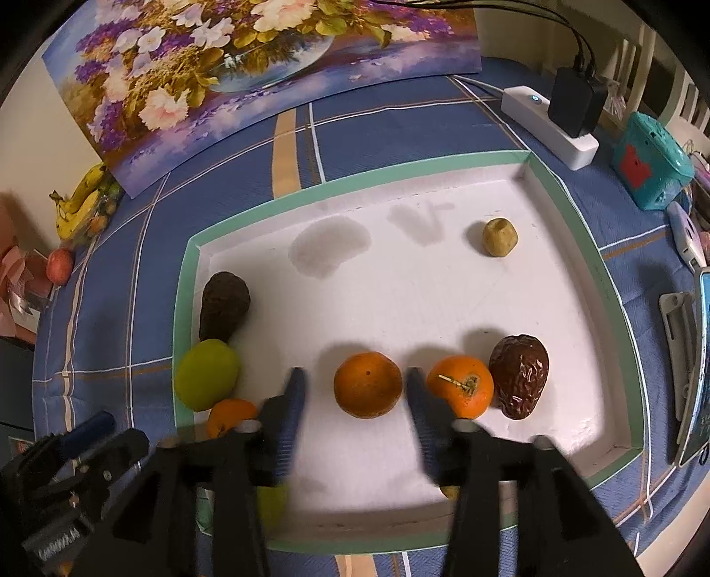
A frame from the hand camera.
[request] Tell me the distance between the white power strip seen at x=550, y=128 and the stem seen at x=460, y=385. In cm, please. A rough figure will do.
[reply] approximately 26 cm
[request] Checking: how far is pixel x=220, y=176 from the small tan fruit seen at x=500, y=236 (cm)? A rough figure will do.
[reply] approximately 29 cm
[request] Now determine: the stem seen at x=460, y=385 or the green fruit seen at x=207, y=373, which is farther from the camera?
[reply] the green fruit
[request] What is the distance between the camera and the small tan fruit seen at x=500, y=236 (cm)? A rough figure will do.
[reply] approximately 15 cm
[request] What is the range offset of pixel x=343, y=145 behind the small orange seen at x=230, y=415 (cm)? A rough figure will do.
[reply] approximately 9 cm
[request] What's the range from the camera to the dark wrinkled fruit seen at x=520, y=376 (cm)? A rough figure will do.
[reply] approximately 11 cm
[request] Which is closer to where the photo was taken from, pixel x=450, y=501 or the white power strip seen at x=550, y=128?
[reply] pixel x=450, y=501
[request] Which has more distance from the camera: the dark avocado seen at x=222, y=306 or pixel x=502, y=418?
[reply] the dark avocado seen at x=222, y=306
